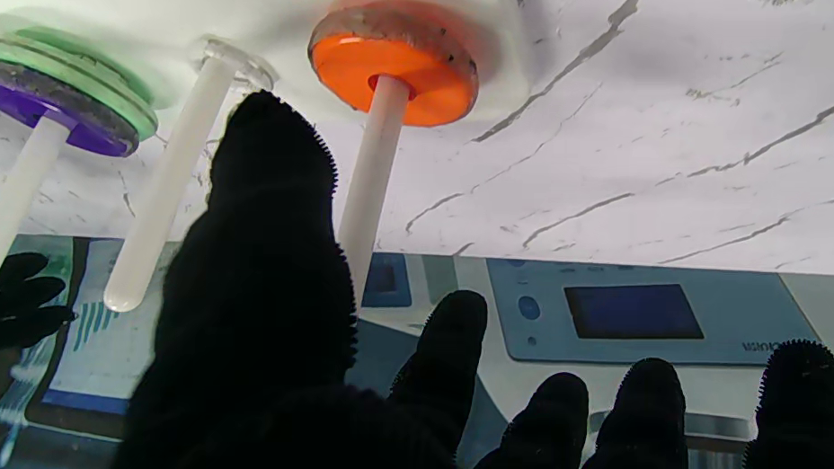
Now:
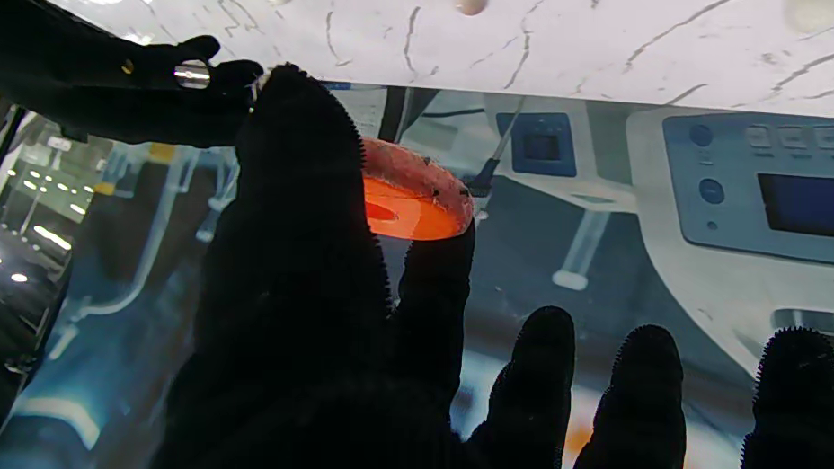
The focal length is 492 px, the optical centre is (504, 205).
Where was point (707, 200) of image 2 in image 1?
[526, 317]
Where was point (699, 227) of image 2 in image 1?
[521, 344]
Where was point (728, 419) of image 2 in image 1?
out of view
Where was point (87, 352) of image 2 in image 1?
out of view
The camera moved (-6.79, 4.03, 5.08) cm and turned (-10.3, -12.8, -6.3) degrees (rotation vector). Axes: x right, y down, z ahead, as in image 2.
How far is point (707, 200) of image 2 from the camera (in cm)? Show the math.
Same point in image 1: (526, 317)
Lens distortion: small
Corrected for the turn = (526, 317) rotated by (10.3, 12.8, 6.3) degrees = (629, 237)
Shift in x = 629 - 707 = -78 px
Pixels from centre = 629 - 504 = 125 px
Depth = (focal length * move right - pixels from centre * move ahead) / shift = (492 * (-6.79) - 125 * 5.08) / (-78) = (-3340.68 - 635) / (-78) = -3975.68 / (-78) = 51.0 cm
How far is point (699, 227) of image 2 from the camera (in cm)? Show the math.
Same point in image 1: (521, 344)
Lens distortion: small
Corrected for the turn = (521, 344) rotated by (10.3, 12.8, 6.3) degrees = (621, 262)
Shift in x = 621 - 699 = -78 px
Pixels from centre = 621 - 504 = 117 px
Depth = (focal length * move right - pixels from centre * move ahead) / shift = (492 * (-6.79) - 117 * 5.08) / (-78) = (-3340.68 - 594.36) / (-78) = -3935.04 / (-78) = 50.4 cm
